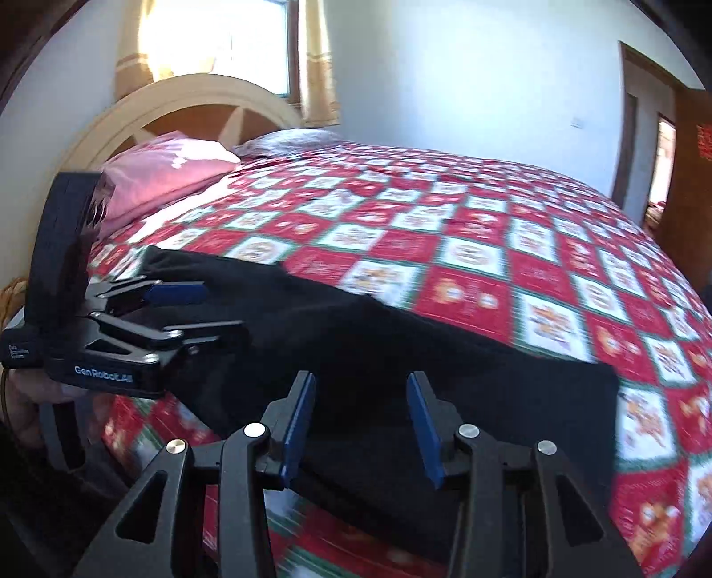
Question: I'd like the distance from the camera to pixel [283, 475].
Answer: 0.062 m

Question: I'd like the distance from the camera to pixel [186, 126].
Answer: 0.890 m

Question: I'd like the distance from the camera to pixel [393, 276].
Answer: 0.290 m

